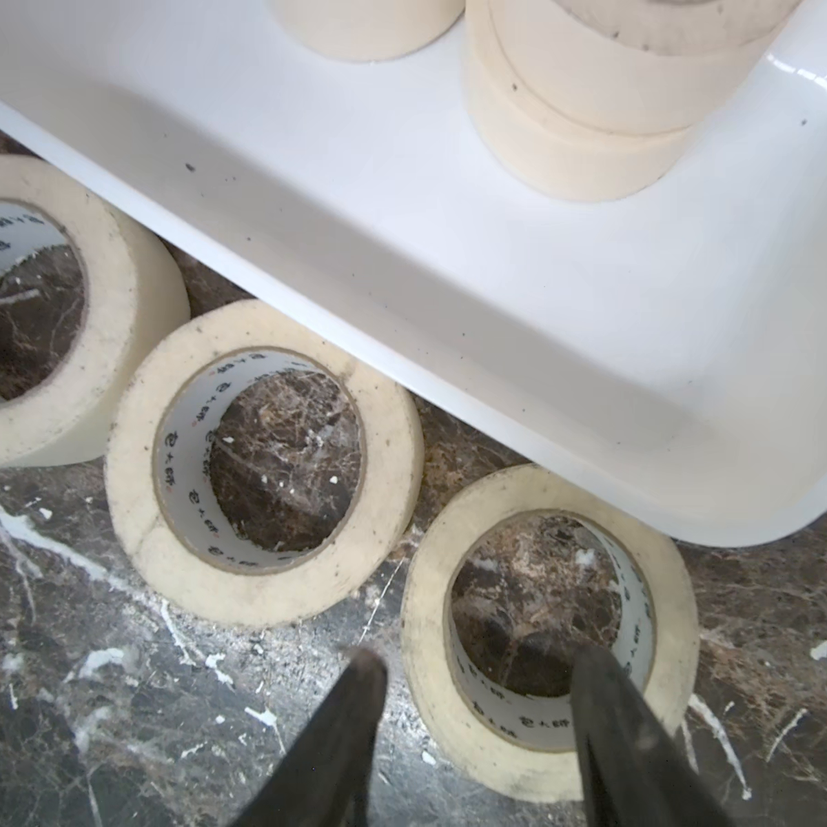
[request] What is the separation between the fingertips and the roll at (504, 736)? Answer in millimetres. Tell me briefly.
[reply] Distance is 95 millimetres.
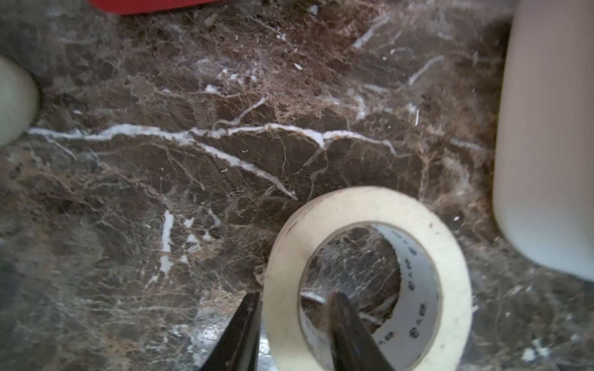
[request] What is the separation between the fingertips and the tape roll? Answer in millimetres. Tell me briefly.
[reply] Distance is 80 millimetres.
